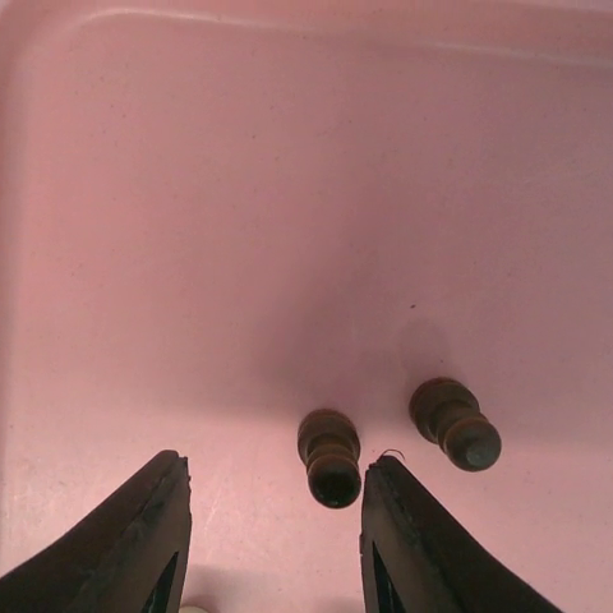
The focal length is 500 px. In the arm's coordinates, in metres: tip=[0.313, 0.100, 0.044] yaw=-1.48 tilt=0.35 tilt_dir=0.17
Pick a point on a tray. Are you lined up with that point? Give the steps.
Tray: at (242, 216)
Spot straight below the gripper: (285, 427)
Gap right in the image ≈ -0.011 m
Gap up in the image ≈ 0.052 m
Image right, in the arm's axes = (cos(yaw), sin(yaw)) = (cos(-1.48), sin(-1.48)) = (0.091, -0.996)
Image up, in the arm's axes = (-sin(yaw), cos(yaw)) = (0.996, 0.091)
Move = gap right × image right + gap up × image up = -0.011 × (0.091, -0.996) + 0.052 × (0.996, 0.091) = (0.051, 0.016) m
Target = tip + move = (0.313, 0.100) + (0.051, 0.016) = (0.364, 0.116) m
Length of the move = √(0.051² + 0.016²) = 0.053 m
Lined up (within 0.02 m)? 0.053 ≥ 0.02, so no
